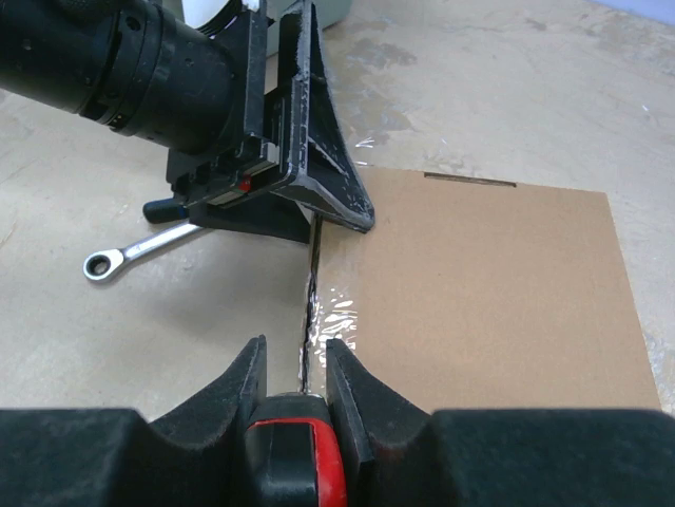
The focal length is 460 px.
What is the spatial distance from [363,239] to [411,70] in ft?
0.778

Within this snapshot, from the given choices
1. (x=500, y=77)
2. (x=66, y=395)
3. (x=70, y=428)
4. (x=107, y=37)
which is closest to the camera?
(x=70, y=428)

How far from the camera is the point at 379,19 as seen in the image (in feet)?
1.514

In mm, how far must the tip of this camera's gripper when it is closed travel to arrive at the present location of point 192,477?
97

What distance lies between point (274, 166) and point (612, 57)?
43.5cm

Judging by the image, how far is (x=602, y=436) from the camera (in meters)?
0.035

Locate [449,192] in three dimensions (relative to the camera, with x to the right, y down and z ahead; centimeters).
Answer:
(6.9, -3.8, 29.1)

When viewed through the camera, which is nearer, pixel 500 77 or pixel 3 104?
pixel 3 104

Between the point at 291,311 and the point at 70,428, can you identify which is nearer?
the point at 70,428

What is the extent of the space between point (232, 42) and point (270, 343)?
0.177 metres

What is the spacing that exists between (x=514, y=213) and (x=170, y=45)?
21.5 cm

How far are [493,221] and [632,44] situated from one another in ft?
1.153

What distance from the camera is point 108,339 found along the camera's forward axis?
11.00 inches

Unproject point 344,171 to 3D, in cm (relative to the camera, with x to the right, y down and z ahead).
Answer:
(0.3, -4.3, 24.1)

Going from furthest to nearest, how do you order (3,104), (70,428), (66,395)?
(3,104) → (66,395) → (70,428)

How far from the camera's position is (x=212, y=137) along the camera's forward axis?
212 mm

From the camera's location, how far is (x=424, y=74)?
43.2cm

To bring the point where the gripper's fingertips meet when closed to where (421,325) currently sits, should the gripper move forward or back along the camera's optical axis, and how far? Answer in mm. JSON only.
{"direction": "forward", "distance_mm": 100}

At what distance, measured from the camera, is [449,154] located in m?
0.389

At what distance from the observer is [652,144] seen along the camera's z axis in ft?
1.394

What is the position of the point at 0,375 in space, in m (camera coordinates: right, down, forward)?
(-0.205, 0.074, 0.260)

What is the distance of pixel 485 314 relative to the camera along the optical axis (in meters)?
0.254

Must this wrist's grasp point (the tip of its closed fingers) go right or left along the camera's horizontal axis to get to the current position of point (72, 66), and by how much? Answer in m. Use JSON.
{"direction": "left", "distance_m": 0.087}

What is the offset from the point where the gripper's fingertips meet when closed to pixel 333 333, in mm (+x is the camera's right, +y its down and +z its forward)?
(11, 13, 92)

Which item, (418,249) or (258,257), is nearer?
(418,249)

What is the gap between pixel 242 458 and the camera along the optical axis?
0.081 meters

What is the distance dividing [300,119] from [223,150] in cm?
3.8
